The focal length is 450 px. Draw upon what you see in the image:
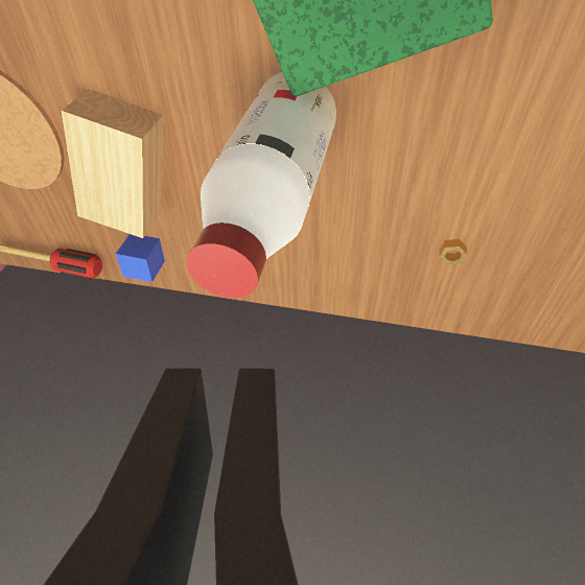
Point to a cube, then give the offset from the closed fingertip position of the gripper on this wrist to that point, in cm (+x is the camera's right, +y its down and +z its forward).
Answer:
(140, 257), offset (-11.0, -5.3, 27.6)

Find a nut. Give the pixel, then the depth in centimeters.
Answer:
(455,256), 32.1 centimeters

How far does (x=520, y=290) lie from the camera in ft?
1.103

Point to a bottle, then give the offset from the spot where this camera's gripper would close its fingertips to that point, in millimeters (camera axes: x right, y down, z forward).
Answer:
(260,187), offset (0, -68, 98)

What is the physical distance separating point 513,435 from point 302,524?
29.9 centimetres

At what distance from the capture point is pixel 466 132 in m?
0.259

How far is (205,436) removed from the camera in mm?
86

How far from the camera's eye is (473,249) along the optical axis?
1.043ft

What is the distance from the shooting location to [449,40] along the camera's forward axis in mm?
199

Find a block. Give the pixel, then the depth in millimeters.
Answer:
(115,161), 290 millimeters

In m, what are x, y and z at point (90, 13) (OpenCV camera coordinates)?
(-0.116, -0.161, 0.257)

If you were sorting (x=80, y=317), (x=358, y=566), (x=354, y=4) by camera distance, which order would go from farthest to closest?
(x=80, y=317)
(x=358, y=566)
(x=354, y=4)

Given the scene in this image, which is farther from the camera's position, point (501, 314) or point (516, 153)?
point (501, 314)

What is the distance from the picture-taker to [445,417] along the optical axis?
607 millimetres

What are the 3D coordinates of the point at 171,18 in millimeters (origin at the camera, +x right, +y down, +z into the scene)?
(-67, -153, 249)

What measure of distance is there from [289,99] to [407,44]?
62 millimetres

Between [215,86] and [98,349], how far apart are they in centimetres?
54.0

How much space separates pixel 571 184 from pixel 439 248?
0.089 meters

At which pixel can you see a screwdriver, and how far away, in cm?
(64, 260), 40.1 cm

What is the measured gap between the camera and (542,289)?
1.086ft

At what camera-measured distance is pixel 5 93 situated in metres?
0.304

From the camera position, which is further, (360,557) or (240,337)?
(240,337)
